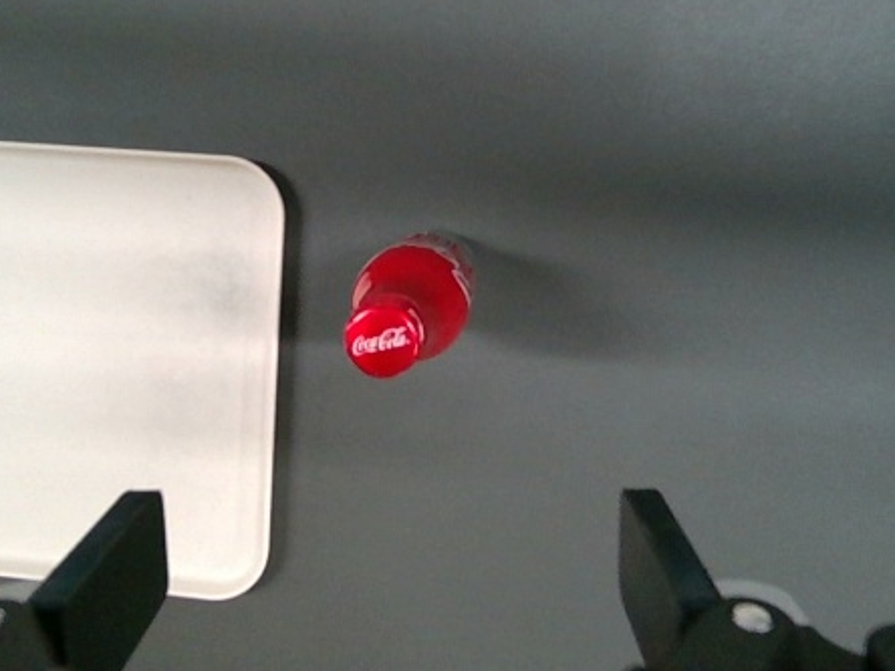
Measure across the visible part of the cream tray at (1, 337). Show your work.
Physical size ≈ 27.1 cm
Opposite edges: (8, 576), (36, 146)
Size in the image = √((36 - 8)² + (576 - 146)²) = 431 px
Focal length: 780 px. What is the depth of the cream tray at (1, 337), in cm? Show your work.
Distance from the camera = focal length × physical size / size in the image = 780 × 27.1 / 431 = 49.0 cm
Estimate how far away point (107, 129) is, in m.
0.46
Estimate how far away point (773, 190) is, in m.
0.43
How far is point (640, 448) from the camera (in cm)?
44.9
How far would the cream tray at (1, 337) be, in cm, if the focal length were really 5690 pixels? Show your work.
Distance from the camera = focal length × physical size / size in the image = 5690 × 27.1 / 431 = 357.8 cm
